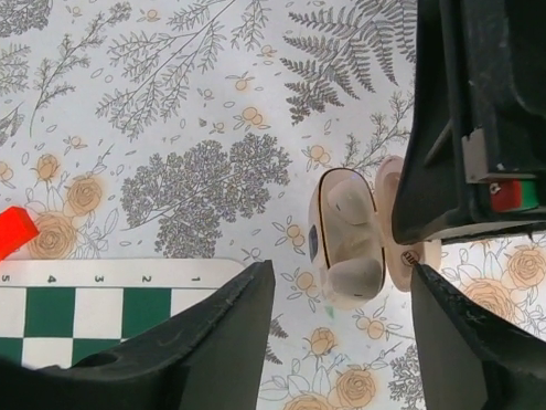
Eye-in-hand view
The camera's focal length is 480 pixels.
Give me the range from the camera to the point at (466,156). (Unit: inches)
roughly 3.4 in
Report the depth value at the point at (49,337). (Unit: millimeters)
roughly 377 mm
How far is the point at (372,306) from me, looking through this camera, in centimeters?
roughly 32.9 cm
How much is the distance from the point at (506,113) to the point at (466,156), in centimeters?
roughly 1.2 cm
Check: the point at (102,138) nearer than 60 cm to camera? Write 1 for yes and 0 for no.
1
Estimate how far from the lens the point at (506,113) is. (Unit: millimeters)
roughly 75 mm
